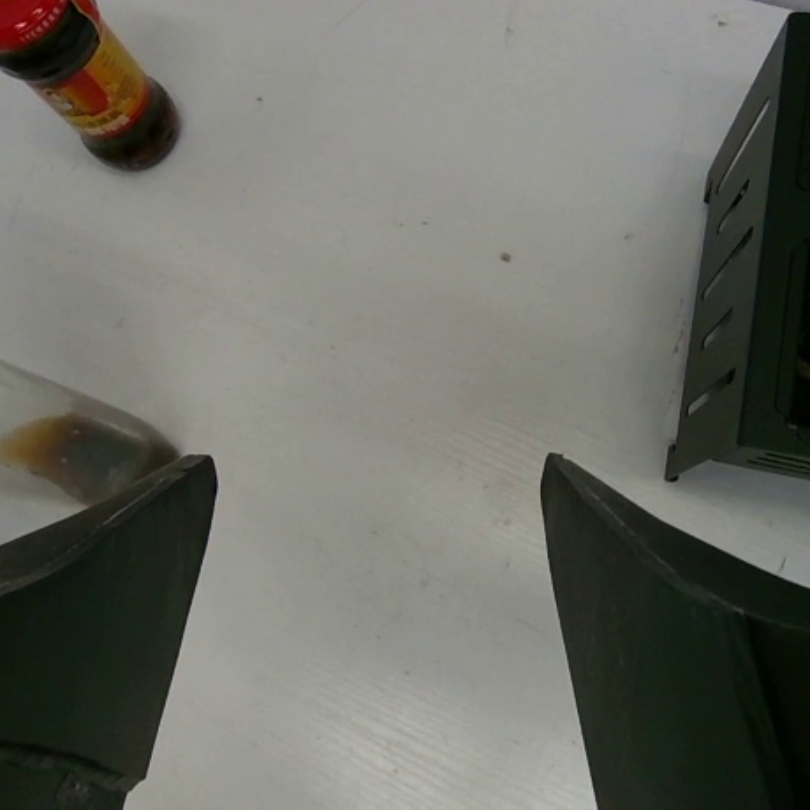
**Question:** The black rack @ (731, 282): how far in front of the fingers, along the direction the hand points? Tell me briefly.
**Answer:** Approximately 149 mm.

**Question:** Is the black rack @ (731, 282) left or right of the gripper, and by how much? Tell me briefly.
**Answer:** Just about 148 mm right.

